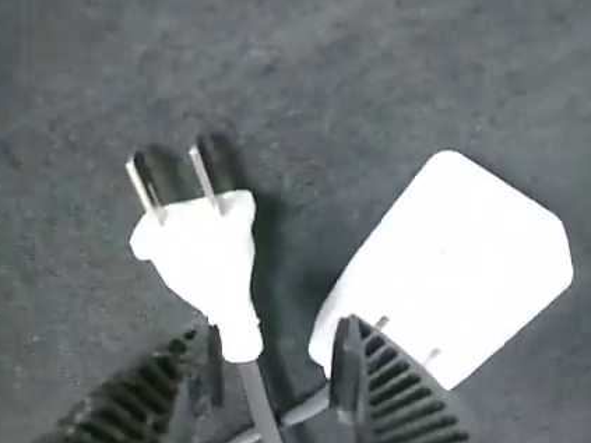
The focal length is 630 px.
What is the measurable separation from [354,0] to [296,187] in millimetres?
37

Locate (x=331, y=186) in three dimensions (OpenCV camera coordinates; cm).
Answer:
(0.7, -0.7, 12.8)

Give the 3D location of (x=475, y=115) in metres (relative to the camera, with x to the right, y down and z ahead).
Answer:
(0.033, -0.019, 0.119)

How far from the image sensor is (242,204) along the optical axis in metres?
0.128

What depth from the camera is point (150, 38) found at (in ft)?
0.373

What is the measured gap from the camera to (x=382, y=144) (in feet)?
0.402

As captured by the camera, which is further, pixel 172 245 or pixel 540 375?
pixel 540 375

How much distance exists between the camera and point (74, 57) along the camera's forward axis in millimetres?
116

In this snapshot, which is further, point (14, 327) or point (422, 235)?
point (14, 327)

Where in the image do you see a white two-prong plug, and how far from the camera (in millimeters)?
[200,245], 127 millimeters

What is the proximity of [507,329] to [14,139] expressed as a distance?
0.111m

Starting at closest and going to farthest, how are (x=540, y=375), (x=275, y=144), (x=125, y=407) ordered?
1. (x=125, y=407)
2. (x=275, y=144)
3. (x=540, y=375)

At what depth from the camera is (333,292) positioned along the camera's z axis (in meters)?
0.141

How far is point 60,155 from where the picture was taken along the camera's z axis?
12.7 cm

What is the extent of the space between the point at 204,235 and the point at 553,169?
0.225 ft

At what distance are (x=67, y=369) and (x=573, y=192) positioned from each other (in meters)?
0.125

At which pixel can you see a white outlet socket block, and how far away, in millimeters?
[449,266], 133 millimeters

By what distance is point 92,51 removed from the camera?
11.6cm

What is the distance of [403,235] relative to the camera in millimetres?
131
